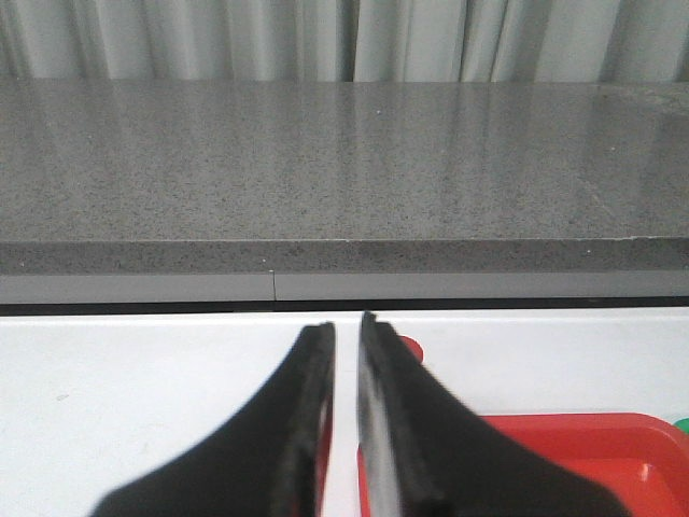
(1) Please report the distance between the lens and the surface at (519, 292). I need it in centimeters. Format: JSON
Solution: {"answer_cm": 59.6}
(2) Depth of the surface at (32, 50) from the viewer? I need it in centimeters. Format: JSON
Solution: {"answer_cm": 104.6}
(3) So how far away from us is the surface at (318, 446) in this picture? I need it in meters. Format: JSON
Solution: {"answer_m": 0.079}
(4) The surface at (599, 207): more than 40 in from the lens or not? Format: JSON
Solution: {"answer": false}
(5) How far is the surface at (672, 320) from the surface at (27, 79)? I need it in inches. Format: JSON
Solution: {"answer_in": 47.3}
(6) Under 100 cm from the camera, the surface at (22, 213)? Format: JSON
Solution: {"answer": true}
